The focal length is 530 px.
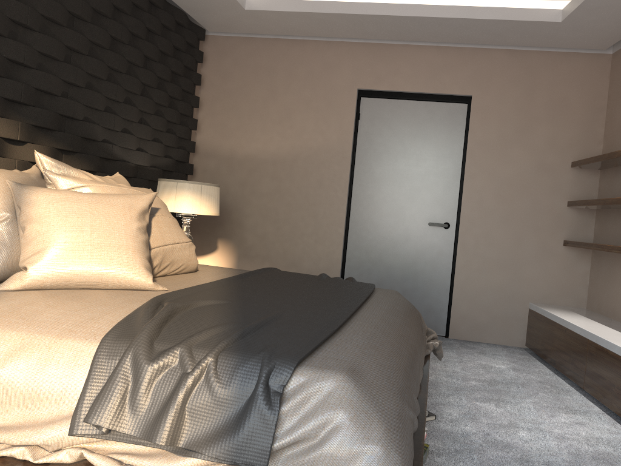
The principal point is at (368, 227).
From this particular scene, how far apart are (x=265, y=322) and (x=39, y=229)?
2.95ft

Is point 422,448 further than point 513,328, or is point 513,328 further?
point 513,328

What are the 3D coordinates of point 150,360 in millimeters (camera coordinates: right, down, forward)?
(-566, 342, 1377)

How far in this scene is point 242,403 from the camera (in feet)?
4.40

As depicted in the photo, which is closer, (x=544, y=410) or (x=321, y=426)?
(x=321, y=426)

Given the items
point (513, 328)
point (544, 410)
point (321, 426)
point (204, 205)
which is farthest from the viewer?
point (513, 328)

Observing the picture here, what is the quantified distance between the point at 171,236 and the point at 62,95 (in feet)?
4.64

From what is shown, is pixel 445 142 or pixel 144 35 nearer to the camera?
pixel 144 35

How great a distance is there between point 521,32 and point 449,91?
758 mm

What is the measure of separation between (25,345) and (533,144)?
13.0ft

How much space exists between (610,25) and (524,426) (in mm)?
2854

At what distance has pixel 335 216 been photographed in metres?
4.74

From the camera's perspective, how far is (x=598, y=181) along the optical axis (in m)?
4.41

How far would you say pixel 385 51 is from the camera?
4.67m

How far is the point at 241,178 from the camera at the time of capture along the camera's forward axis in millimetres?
4863

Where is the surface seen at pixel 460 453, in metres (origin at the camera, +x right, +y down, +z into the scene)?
(0.39, 0.97, 2.29)

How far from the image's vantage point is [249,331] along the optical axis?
5.02 feet

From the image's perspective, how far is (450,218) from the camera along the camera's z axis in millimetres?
4641

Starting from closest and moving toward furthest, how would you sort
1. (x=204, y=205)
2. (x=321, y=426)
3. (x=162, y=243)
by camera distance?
1. (x=321, y=426)
2. (x=162, y=243)
3. (x=204, y=205)

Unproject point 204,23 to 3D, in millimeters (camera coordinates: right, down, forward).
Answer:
(-1419, -1759, 4609)

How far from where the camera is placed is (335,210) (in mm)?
4738

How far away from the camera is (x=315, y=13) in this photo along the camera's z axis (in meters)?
4.11

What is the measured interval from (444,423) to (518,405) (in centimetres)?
61
